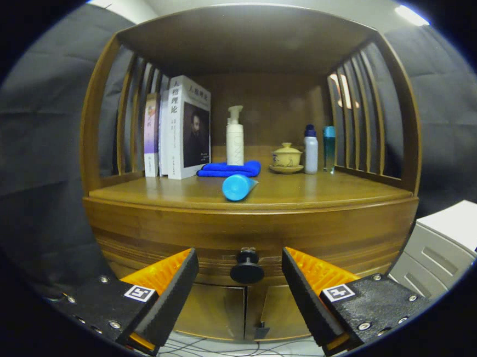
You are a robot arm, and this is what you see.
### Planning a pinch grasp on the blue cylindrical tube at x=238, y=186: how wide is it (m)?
~0.033 m

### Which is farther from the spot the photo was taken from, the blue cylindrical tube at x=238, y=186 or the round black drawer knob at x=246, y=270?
the blue cylindrical tube

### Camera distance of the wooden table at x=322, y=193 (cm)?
~24.1 cm

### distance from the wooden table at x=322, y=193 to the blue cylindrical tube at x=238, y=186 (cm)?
~12.8 cm

